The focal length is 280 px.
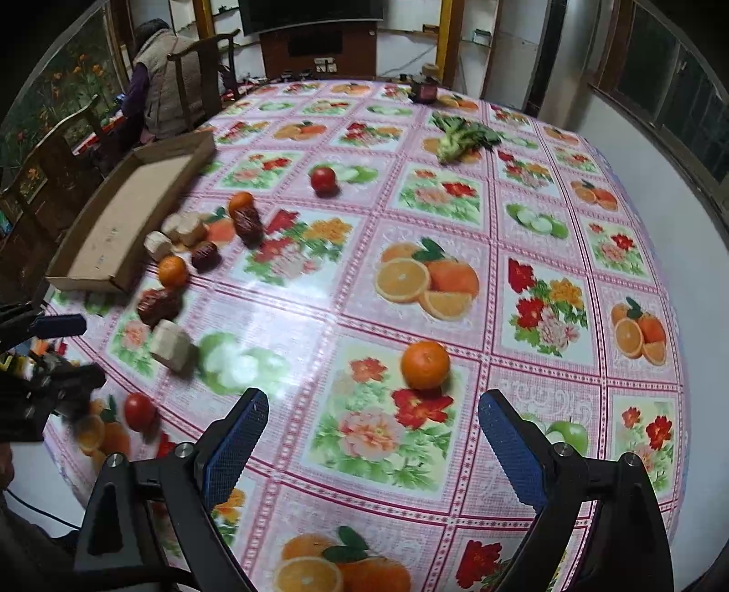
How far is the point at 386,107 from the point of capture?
1.422ft

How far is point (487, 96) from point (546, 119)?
548 millimetres

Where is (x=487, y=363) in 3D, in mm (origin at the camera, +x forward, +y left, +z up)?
(200, -88, -38)

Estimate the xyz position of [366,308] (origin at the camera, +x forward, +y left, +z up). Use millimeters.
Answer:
(220, 5, 3)

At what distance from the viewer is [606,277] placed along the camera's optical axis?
0.239 m

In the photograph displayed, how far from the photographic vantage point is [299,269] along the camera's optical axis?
23.9 cm

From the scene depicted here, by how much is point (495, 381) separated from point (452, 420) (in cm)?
4.5

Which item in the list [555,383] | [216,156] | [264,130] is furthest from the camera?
[264,130]

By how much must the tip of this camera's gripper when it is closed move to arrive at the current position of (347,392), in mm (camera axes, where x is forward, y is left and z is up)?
(60, 18, -19)

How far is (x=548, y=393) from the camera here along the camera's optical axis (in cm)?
18.6

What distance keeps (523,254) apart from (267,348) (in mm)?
255

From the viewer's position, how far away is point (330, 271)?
0.779 feet

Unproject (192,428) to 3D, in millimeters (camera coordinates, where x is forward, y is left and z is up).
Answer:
(170, 138, -89)

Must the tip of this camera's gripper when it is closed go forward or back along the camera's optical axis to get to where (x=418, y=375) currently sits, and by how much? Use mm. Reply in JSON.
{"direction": "forward", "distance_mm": 49}

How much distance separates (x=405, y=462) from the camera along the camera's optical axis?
0.167 metres

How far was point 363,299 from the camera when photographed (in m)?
0.224

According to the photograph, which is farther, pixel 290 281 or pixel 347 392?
pixel 290 281

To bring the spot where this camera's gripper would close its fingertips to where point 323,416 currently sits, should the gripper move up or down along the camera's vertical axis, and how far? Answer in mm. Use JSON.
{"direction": "down", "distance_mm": 34}

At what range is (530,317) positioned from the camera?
0.716 feet

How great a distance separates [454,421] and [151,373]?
0.255m

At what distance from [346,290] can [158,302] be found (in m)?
0.174

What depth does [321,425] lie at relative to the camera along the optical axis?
178 millimetres

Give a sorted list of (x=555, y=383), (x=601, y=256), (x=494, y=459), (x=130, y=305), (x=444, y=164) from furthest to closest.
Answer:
1. (x=444, y=164)
2. (x=601, y=256)
3. (x=130, y=305)
4. (x=555, y=383)
5. (x=494, y=459)

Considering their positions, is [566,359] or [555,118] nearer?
[566,359]

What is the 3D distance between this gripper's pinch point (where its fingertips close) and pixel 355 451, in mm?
70

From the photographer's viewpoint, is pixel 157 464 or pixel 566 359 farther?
pixel 566 359

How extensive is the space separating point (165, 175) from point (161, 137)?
3.865 feet
